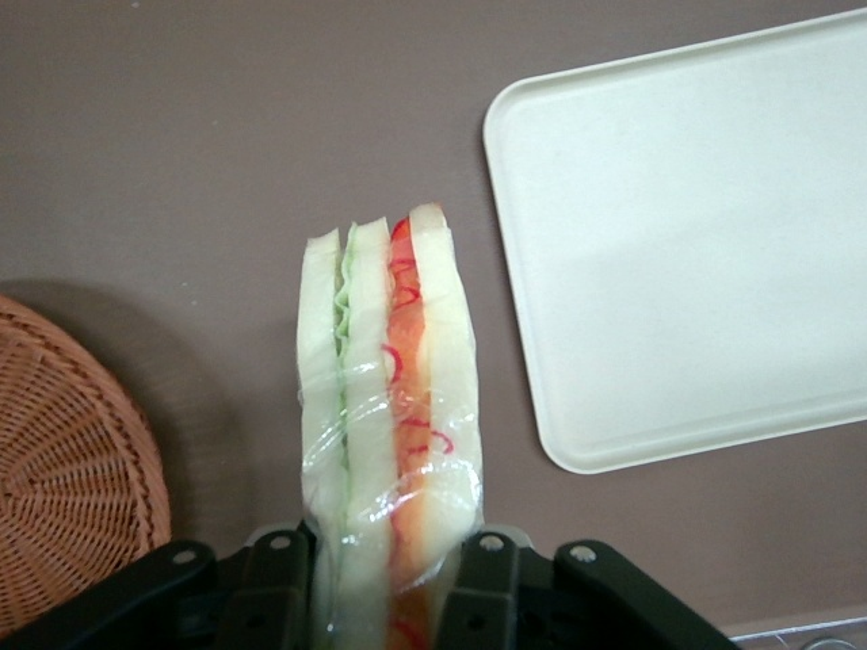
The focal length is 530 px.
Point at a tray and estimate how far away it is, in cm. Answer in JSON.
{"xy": [679, 244], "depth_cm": 35.5}
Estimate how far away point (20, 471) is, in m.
0.35
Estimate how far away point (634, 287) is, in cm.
35.7
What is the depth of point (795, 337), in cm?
36.1
